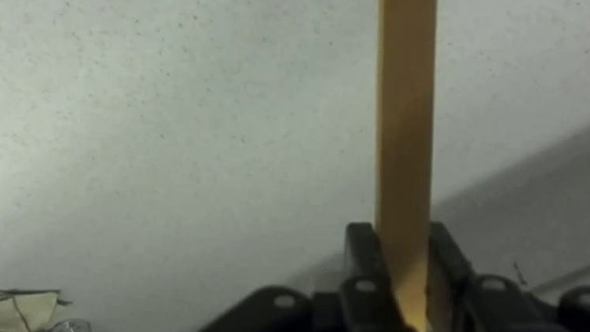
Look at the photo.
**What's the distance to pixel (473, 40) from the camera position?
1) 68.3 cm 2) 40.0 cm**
2) 40.0 cm

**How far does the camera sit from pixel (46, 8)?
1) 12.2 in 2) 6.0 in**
1) 12.2 in

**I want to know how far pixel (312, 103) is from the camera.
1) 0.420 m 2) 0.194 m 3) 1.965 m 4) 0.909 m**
1) 0.420 m

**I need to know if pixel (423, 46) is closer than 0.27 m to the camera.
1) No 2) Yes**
2) Yes

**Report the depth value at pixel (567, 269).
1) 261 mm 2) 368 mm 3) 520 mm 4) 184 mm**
3) 520 mm

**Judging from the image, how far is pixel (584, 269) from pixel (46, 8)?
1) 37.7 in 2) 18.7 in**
2) 18.7 in

